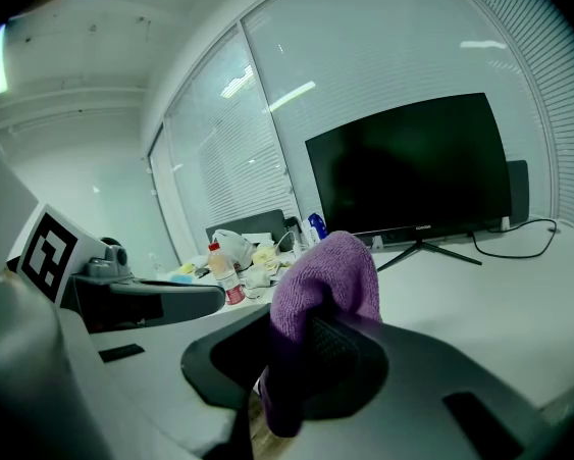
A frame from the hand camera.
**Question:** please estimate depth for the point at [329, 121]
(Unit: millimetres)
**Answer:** approx. 559mm

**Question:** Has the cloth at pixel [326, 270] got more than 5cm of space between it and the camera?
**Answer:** yes

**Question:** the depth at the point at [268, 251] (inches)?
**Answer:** approx. 30.8in

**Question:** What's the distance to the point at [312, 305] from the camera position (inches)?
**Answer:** approx. 3.2in

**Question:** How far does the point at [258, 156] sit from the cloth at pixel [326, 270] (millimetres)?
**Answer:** approx. 831mm

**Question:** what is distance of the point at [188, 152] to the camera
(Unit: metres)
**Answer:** approx. 1.139m

